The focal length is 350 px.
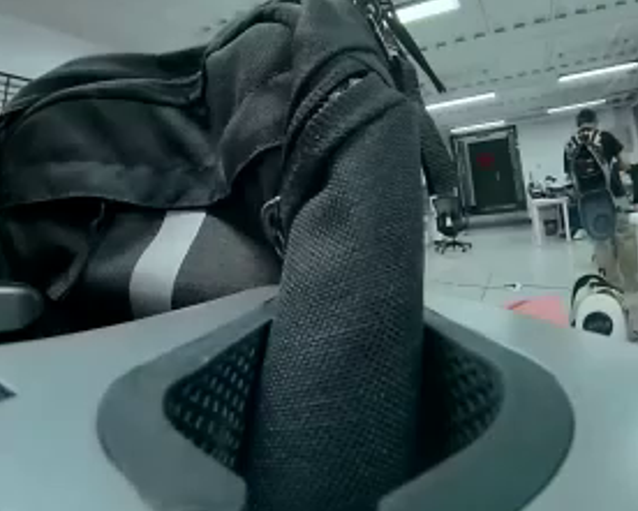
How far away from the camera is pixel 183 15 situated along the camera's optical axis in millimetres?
2480

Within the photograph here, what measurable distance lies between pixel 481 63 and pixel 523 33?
941mm

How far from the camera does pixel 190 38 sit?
294.4 cm

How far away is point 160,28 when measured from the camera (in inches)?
105.77

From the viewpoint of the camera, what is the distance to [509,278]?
364.6cm

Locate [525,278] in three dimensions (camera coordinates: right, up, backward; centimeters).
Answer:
(218.3, -37.1, -354.3)

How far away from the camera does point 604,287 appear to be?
1.88 m

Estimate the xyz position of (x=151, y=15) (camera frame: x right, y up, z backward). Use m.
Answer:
(-1.568, 1.980, -2.427)

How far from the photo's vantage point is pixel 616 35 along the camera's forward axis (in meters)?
2.87

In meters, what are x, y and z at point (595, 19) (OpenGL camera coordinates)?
(3.094, 2.307, -2.525)

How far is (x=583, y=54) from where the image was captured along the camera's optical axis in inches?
136.39

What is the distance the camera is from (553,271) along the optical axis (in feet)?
11.57

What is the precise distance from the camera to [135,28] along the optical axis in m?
2.65
